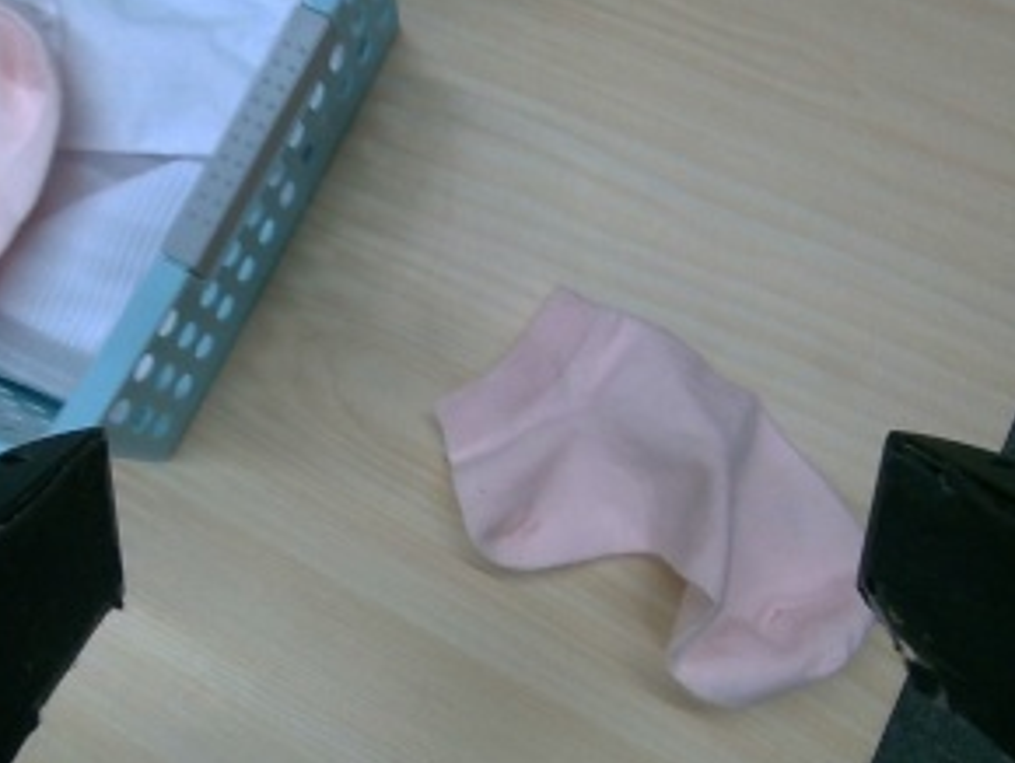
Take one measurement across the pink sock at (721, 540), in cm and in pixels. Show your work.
True span ≈ 14.0 cm
Opposite edges: (480, 381), (863, 634)
Span in pixels = √((863 − 480)² + (634 − 381)²) = 459 px
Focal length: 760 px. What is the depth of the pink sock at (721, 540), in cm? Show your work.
Depth = focal length × true span / span in pixels = 760 × 14.0 / 459 = 23.2 cm
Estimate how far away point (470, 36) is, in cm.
29.0
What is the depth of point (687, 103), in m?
0.276
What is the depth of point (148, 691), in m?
0.261
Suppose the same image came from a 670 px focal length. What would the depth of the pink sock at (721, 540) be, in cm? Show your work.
Depth = focal length × true span / span in pixels = 670 × 14.0 / 459 = 20.4 cm
